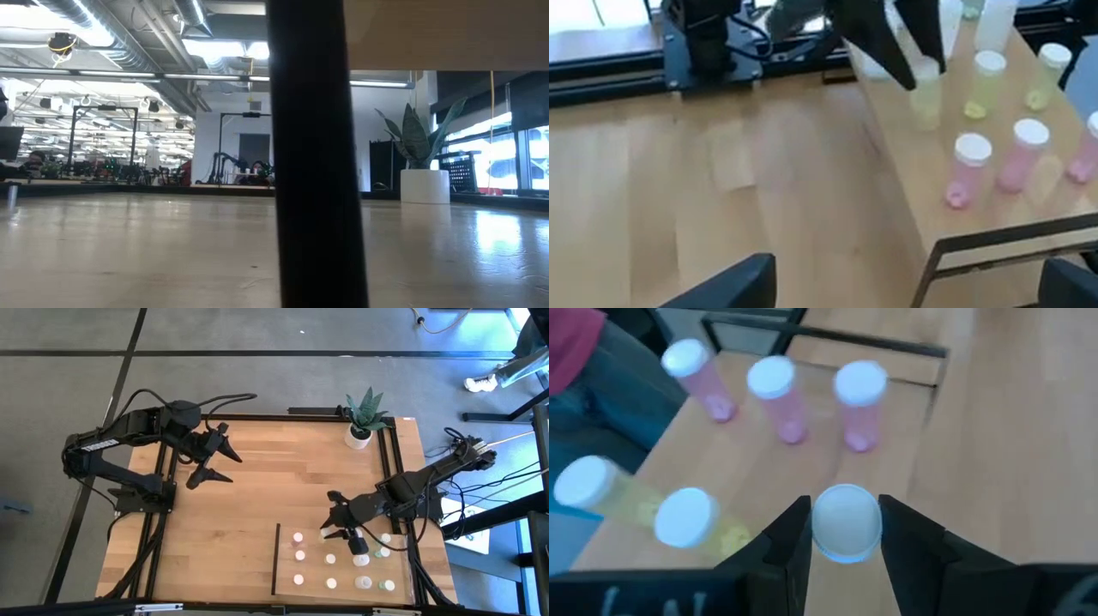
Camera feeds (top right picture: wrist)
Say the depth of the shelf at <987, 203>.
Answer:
40.6 centimetres or so.
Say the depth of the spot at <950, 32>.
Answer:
51.4 centimetres or so.
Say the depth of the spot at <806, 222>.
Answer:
57.3 centimetres or so.
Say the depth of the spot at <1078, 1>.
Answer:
81.0 centimetres or so.
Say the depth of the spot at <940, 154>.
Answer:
44.4 centimetres or so.
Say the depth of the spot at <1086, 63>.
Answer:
213.7 centimetres or so.
